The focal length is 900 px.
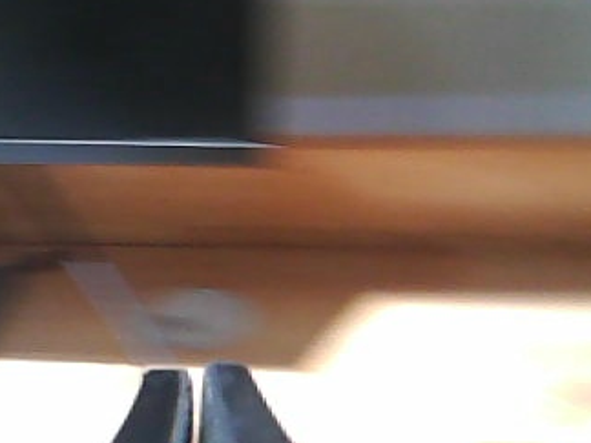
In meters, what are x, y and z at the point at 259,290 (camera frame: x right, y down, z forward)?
(-0.024, 0.047, 0.608)

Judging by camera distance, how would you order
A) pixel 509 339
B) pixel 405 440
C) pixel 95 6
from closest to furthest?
1. pixel 95 6
2. pixel 405 440
3. pixel 509 339

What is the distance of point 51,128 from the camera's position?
43.0 cm

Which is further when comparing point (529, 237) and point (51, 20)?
point (529, 237)

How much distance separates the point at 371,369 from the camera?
54.4 cm

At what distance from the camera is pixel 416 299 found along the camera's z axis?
60.1 cm

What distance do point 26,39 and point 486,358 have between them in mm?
323

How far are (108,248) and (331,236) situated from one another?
0.533 ft

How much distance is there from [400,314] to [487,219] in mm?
107

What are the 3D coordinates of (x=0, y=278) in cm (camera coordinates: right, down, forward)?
(-20.3, 4.0, 60.9)

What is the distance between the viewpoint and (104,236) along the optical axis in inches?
25.79

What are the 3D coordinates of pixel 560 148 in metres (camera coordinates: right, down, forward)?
(0.172, -0.048, 0.620)

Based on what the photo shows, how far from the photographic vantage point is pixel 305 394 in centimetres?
52.3

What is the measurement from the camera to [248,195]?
638mm

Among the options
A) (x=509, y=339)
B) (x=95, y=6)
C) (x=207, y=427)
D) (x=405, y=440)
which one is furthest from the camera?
(x=509, y=339)

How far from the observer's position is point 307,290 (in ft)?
1.996

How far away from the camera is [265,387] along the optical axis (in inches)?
20.81

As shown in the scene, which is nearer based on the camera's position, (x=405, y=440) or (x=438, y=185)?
(x=405, y=440)

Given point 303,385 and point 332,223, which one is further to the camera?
point 332,223

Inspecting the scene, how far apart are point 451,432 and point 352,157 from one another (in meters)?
0.203

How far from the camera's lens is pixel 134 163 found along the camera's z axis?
438 millimetres

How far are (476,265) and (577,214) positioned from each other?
77 mm

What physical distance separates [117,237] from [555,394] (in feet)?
1.029
